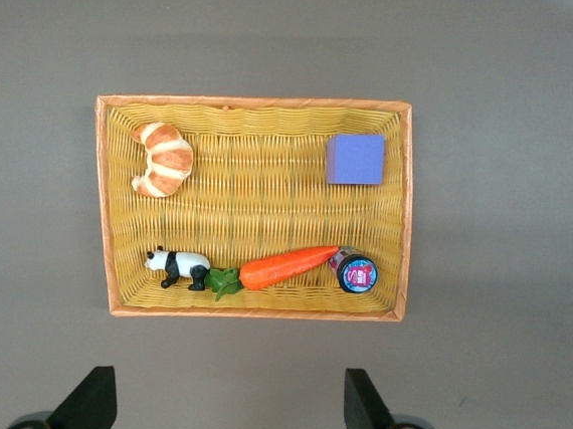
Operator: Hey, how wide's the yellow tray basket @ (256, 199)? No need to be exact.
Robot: 277 mm
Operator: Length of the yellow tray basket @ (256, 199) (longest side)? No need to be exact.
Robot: 396 mm
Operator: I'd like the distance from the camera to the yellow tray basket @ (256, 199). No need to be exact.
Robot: 554 mm
